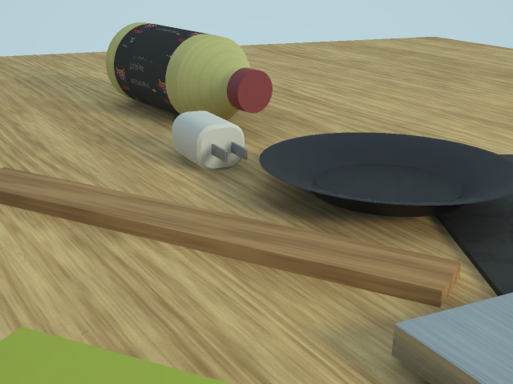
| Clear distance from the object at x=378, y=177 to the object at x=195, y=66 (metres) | 0.071 m |
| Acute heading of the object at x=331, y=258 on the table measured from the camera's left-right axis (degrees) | 28 deg |
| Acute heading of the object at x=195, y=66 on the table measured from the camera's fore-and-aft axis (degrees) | 37 deg |
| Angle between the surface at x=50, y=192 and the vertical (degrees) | 90 deg |
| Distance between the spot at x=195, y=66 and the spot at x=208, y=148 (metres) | 0.111 m |
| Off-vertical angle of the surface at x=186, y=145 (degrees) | 1 deg |
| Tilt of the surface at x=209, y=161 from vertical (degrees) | 0 deg |
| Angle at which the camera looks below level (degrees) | 18 deg |
